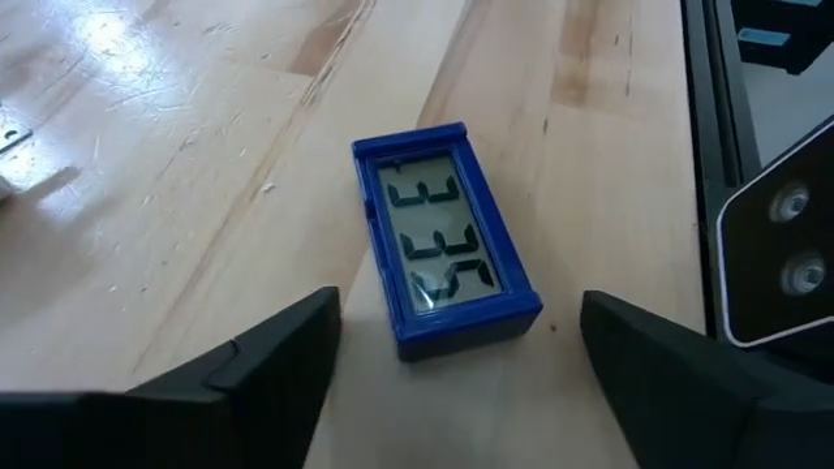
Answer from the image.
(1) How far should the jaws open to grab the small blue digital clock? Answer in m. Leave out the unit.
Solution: 0.032
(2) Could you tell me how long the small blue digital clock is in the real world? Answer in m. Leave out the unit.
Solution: 0.060
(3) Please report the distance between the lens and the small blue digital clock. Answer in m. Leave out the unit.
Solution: 0.094
